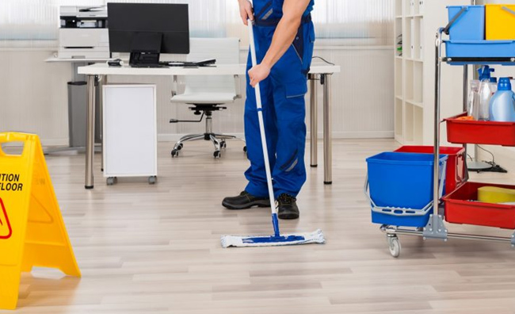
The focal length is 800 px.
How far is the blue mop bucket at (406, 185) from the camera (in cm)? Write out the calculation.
Edges: (365, 187), (444, 187)
Real size ≈ 29.2 cm
Apparent size = 444 - 365 = 79 px
Depth = focal length * real size / apparent size = 800 * 29.2 / 79 = 295.7 cm
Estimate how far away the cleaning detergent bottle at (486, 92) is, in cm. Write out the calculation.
Edges: (486, 65), (487, 120)
Real size ≈ 20.7 cm
Apparent size = sqrt((487 - 486)^2 + (120 - 65)^2) = 55 px
Depth = focal length * real size / apparent size = 800 * 20.7 / 55 = 301.1 cm
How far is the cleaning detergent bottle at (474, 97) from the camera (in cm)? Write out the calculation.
Edges: (475, 79), (474, 119)
Real size ≈ 15.2 cm
Apparent size = sqrt((475 - 474)^2 + (119 - 79)^2) = 40 px
Depth = focal length * real size / apparent size = 800 * 15.2 / 40 = 304.0 cm
